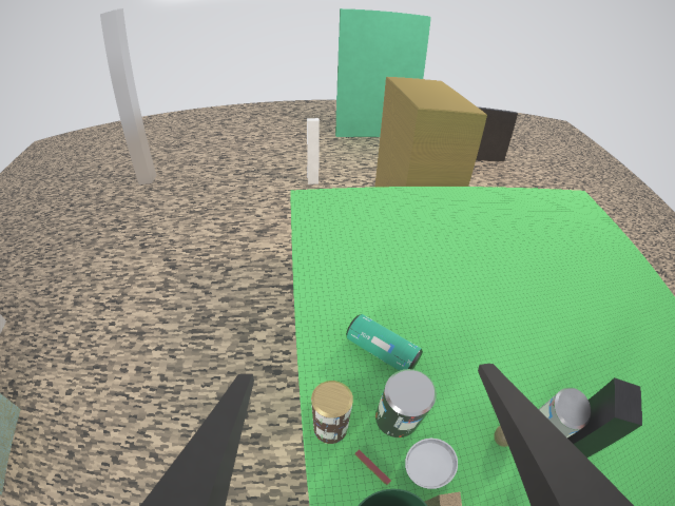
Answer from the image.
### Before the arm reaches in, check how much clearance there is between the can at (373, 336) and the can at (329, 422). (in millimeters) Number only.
122

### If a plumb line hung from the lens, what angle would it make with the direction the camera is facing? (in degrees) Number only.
47

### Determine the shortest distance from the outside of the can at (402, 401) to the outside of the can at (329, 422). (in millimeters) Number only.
47

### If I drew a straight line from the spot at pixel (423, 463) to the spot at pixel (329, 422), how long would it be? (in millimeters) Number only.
187

